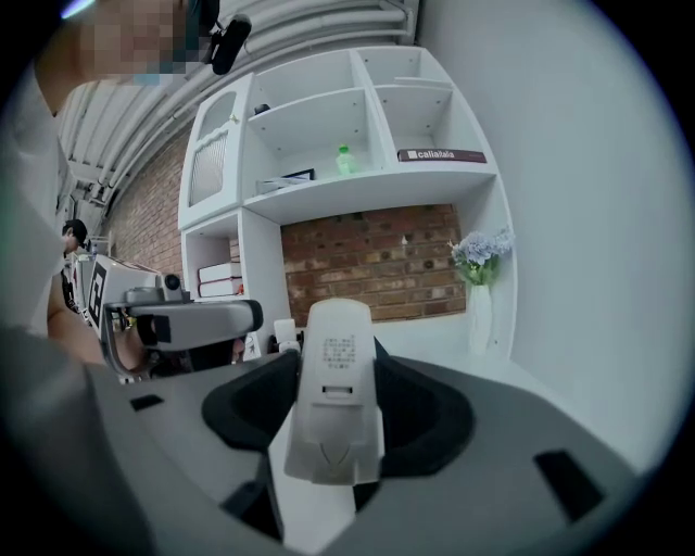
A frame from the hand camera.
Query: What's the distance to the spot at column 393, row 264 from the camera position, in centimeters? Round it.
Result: about 63 centimeters
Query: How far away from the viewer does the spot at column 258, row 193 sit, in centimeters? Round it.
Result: about 38 centimeters
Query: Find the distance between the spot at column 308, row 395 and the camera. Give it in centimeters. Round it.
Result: about 8 centimeters
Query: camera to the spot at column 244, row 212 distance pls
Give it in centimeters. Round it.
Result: about 40 centimeters
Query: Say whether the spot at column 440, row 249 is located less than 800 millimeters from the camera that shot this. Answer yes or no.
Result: yes
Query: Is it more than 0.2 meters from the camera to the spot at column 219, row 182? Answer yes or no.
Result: yes
